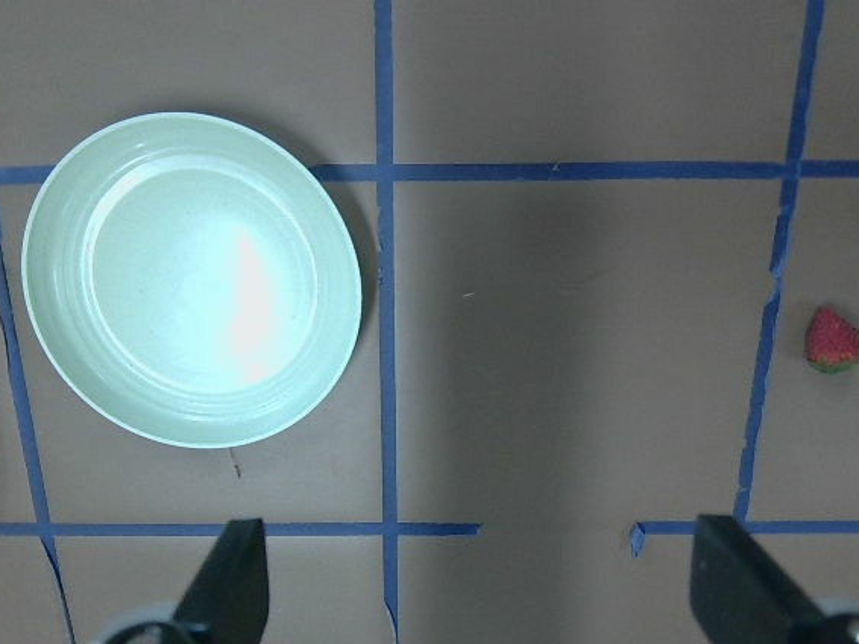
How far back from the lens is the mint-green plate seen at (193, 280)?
The mint-green plate seen at (193, 280) sits about 43.1 cm away.
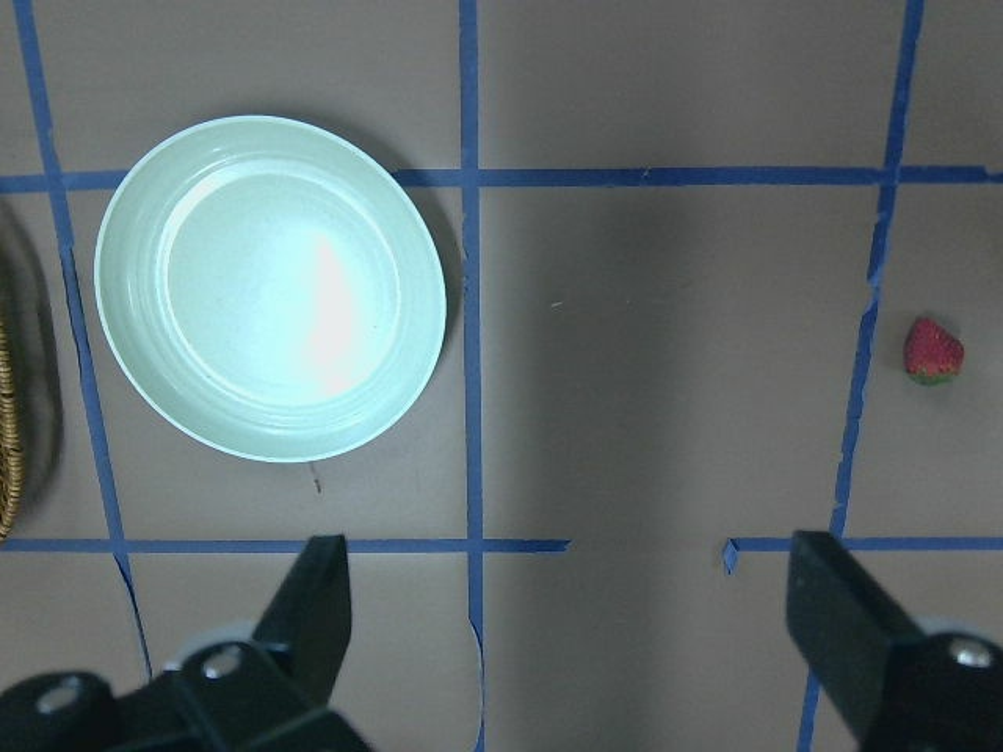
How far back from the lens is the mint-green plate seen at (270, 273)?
The mint-green plate seen at (270, 273) sits about 42.8 cm away.
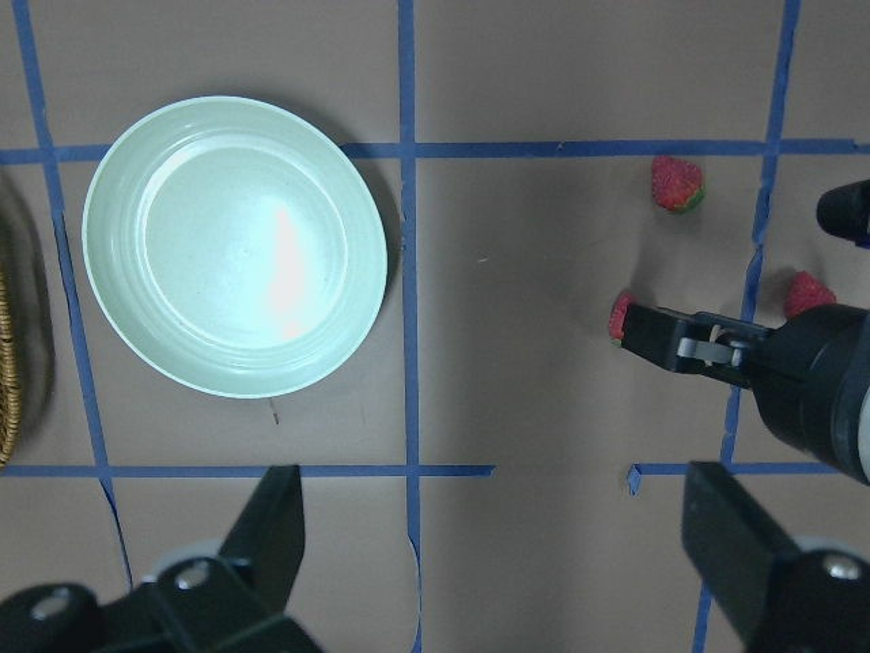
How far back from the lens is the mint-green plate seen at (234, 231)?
The mint-green plate seen at (234, 231) sits about 42.7 cm away.
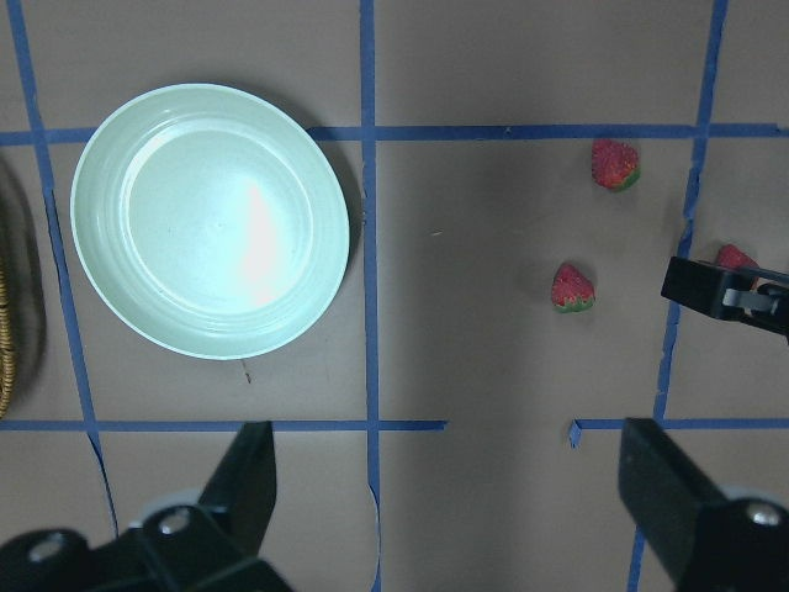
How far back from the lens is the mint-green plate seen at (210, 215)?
The mint-green plate seen at (210, 215) sits about 42.5 cm away.
